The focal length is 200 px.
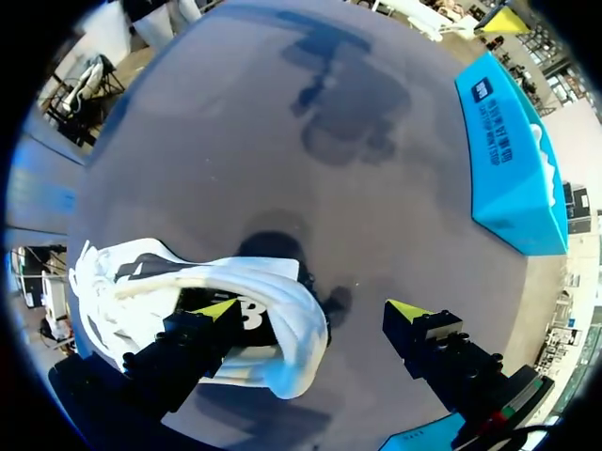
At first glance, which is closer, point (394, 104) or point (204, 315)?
point (204, 315)

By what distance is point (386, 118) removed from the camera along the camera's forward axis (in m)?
0.222

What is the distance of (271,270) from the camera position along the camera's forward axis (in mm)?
158

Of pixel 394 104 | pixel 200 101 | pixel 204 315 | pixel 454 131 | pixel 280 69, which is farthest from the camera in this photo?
pixel 454 131

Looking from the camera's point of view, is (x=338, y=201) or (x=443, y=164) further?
(x=443, y=164)

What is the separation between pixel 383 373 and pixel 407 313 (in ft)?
0.612

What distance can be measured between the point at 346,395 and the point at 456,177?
343 millimetres

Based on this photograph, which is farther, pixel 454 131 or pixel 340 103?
pixel 454 131

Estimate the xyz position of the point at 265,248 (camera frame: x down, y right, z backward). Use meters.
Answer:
(0.017, -0.046, -0.185)

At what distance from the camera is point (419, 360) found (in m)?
0.060

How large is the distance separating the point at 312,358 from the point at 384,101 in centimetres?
30.1

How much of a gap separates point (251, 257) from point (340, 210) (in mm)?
98

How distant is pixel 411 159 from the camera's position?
0.730ft

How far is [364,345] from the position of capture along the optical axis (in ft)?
0.633

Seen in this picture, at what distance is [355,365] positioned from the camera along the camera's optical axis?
18.9cm

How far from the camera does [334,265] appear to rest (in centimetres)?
19.5

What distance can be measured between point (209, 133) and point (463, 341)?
0.884 ft

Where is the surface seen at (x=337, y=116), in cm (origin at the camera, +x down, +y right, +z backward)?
(-13.9, 2.8, -21.0)

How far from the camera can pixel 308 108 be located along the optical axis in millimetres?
205

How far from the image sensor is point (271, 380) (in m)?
0.078

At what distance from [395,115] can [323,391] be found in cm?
37.3

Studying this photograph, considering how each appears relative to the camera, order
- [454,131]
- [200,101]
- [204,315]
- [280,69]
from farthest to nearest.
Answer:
1. [454,131]
2. [280,69]
3. [200,101]
4. [204,315]

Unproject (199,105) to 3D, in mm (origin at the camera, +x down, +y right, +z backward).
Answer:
(-159, -145, -183)
